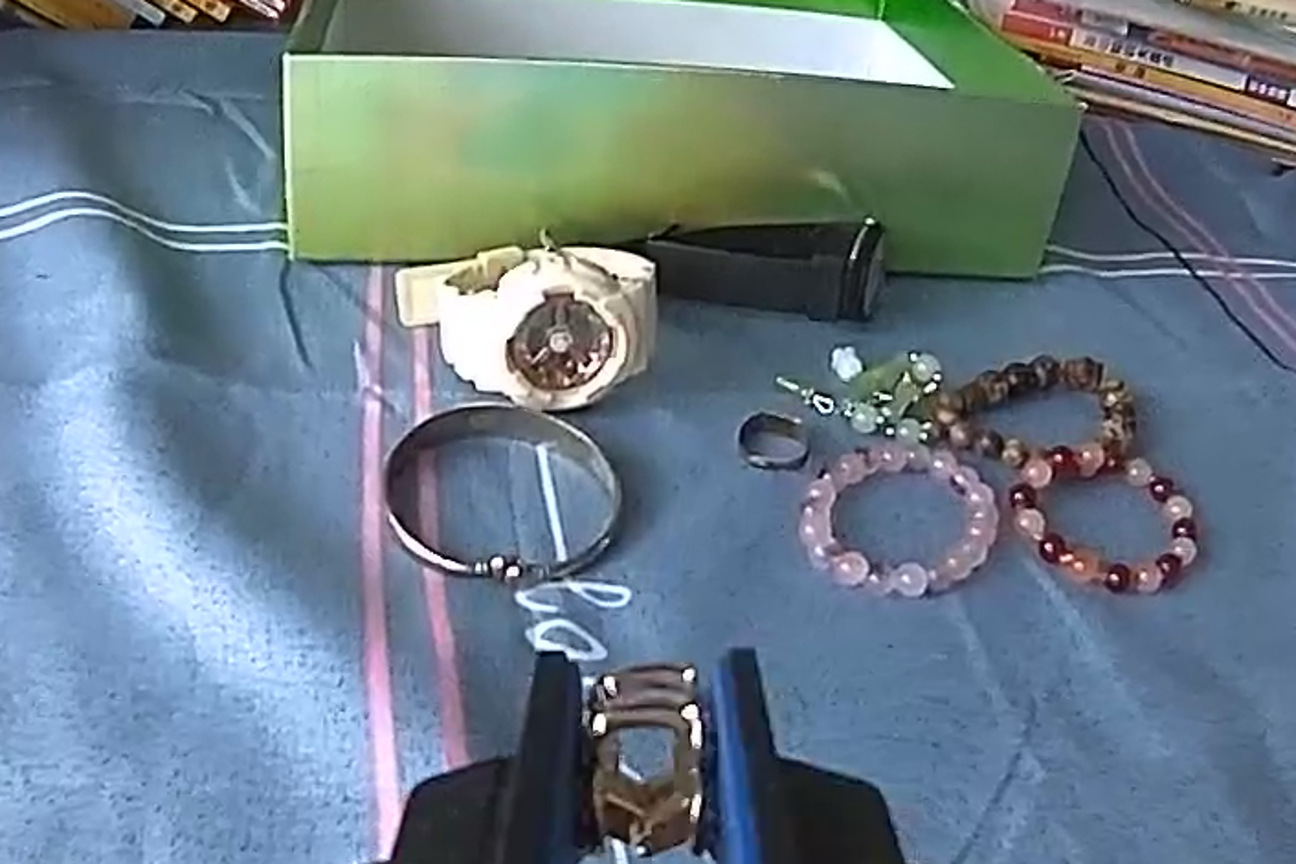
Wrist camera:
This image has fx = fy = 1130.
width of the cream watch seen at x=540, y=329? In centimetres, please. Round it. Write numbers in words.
six centimetres
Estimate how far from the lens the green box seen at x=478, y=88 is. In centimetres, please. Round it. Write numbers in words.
thirty-three centimetres
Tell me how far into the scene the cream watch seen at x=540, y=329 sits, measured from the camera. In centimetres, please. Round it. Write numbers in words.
thirty centimetres
